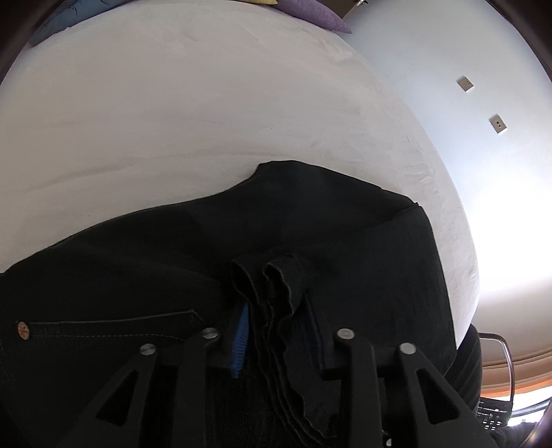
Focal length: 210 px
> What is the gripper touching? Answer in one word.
Fabric
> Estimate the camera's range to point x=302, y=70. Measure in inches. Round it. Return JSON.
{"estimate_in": 10}
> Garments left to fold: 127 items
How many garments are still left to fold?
There are 127 items left to fold.
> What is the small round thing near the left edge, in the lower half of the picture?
a metal button
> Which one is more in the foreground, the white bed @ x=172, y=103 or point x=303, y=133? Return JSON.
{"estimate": "white bed @ x=172, y=103"}
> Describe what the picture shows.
A robot gripper reaches down to a dark piece of clothing spread out on a white surface, with a pale floor and two wall sockets at the right.
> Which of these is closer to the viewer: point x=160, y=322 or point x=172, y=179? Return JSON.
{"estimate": "point x=160, y=322"}
